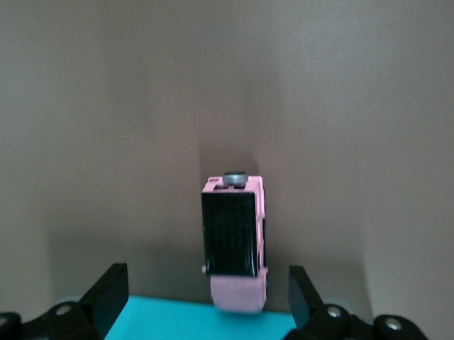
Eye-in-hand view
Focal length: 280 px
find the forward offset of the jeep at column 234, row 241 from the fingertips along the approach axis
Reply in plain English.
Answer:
Along where the gripper points, the separation between its tips and the jeep at column 234, row 241 is 19 mm.
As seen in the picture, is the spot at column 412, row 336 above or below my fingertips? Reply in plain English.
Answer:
In the picture, the spot at column 412, row 336 is below the fingertips.
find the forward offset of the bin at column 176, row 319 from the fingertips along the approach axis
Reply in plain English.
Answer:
Along where the gripper points, the separation between its tips and the bin at column 176, row 319 is 57 mm.
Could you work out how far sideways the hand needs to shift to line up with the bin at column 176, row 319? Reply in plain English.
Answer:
The left/right displacement of the bin at column 176, row 319 relative to the tool tip is 32 mm to the left.
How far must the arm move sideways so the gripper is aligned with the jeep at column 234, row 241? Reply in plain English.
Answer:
With respect to the gripper tips, the lateral displacement of the jeep at column 234, row 241 is 15 mm to the right.
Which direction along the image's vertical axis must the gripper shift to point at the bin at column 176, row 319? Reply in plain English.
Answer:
In the camera picture, the jaws need to travel toward the bin at column 176, row 319 by going down.
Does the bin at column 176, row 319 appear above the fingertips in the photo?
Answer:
No.
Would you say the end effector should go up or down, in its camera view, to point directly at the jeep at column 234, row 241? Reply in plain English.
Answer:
In the camera picture, the jaws need to travel toward the jeep at column 234, row 241 by going up.
